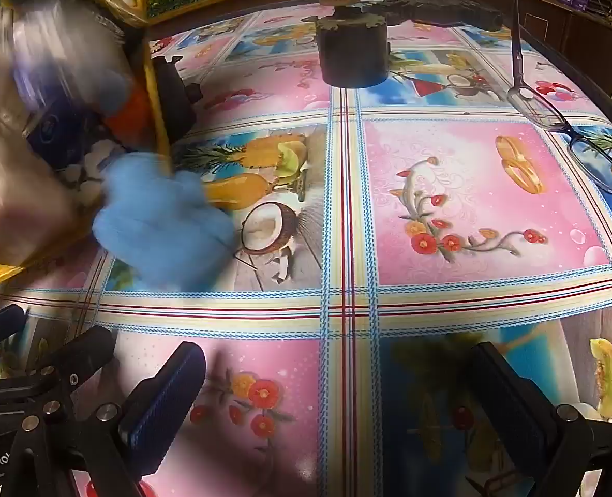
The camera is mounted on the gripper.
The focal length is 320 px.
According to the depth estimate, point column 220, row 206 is 0.179 meters from the camera.
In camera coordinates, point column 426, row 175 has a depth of 0.166 meters.
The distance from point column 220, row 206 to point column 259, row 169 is 0.034 meters.
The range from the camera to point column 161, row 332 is 0.138 meters.
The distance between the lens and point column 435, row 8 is 0.305 meters.
